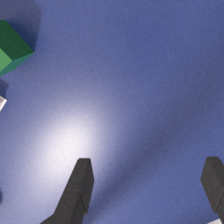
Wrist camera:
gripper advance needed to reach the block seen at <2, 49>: 80 mm
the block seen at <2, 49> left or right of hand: left
